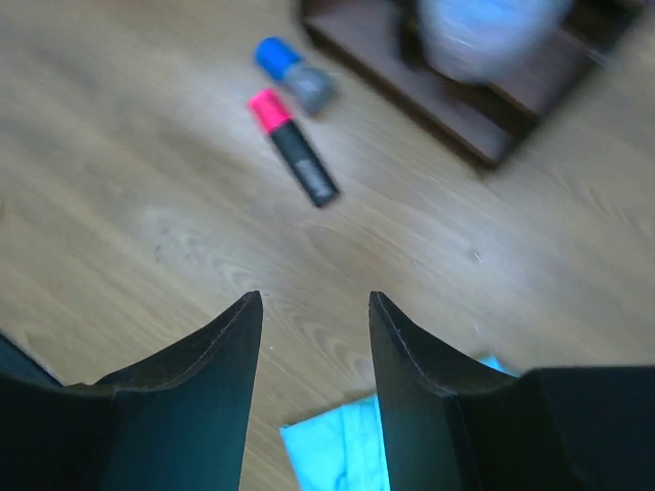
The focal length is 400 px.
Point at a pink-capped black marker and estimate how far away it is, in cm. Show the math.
Pixel: (273, 117)
Opposite edges: (259, 94), (328, 202)
Size in the image = sqrt((328 - 259)^2 + (202 - 94)^2) = 128 px
Real size: about 10.5 cm
Distance from the camera = focal length * real size / size in the image = 400 * 10.5 / 128 = 32.8 cm
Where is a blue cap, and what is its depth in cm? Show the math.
Pixel: (273, 55)
Opposite edges: (263, 69), (287, 45)
Size in the image = sqrt((287 - 263)^2 + (69 - 45)^2) = 34 px
Real size: about 2.7 cm
Distance from the camera = focal length * real size / size in the image = 400 * 2.7 / 34 = 31.8 cm
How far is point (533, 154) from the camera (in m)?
0.311
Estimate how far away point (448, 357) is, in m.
0.084
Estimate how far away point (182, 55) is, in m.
0.358
